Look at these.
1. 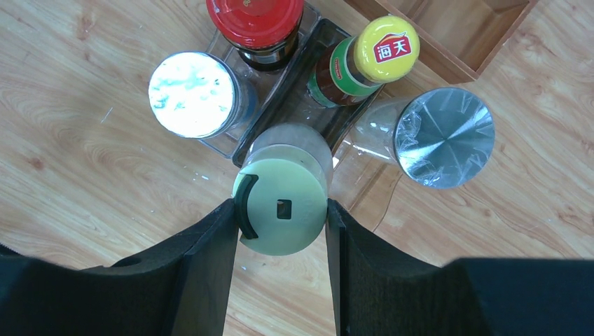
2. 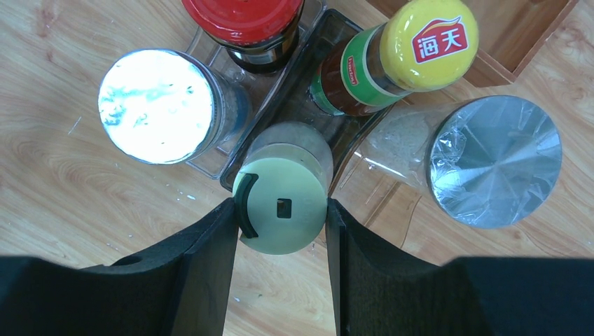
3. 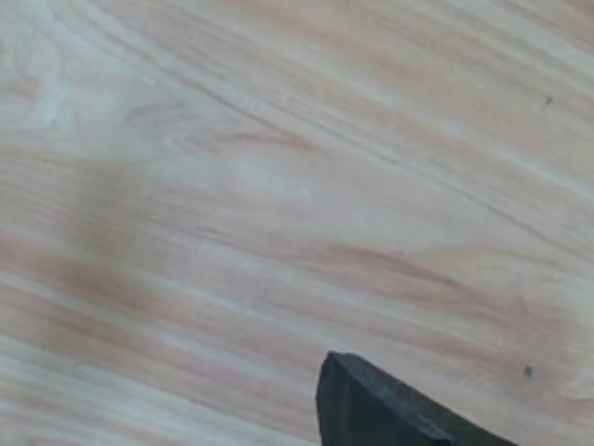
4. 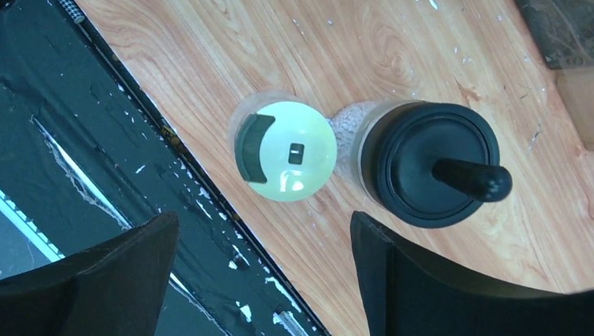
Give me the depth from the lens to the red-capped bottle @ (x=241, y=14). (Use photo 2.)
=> ~151 millimetres.
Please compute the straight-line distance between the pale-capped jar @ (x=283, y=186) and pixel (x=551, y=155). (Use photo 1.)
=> ~397 millimetres.
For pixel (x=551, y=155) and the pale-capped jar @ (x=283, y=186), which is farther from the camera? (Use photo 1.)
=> Pixel (x=551, y=155).
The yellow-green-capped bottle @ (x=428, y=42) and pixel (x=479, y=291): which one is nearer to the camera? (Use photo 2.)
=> Pixel (x=479, y=291).
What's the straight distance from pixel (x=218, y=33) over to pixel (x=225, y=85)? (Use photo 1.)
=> ~171 millimetres.
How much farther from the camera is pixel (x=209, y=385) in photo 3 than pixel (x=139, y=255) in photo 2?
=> 205 millimetres.
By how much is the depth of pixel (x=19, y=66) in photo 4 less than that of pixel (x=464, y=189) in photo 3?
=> 77 millimetres.
